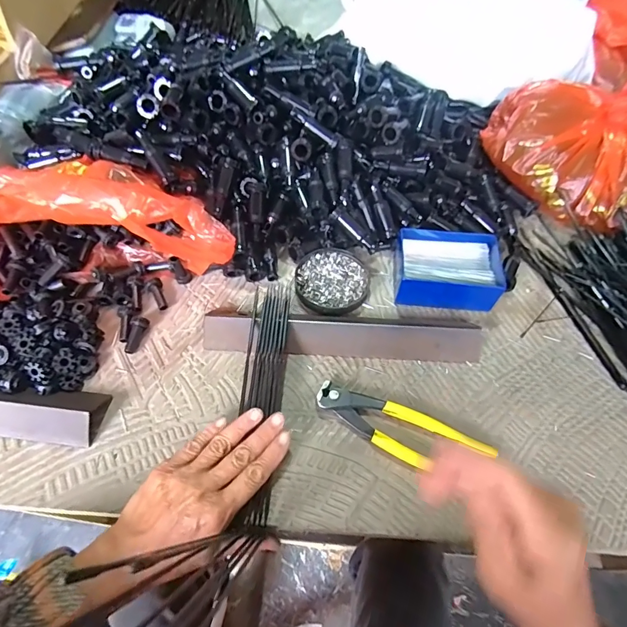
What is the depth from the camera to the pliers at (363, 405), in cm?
36.7
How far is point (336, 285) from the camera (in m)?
0.447
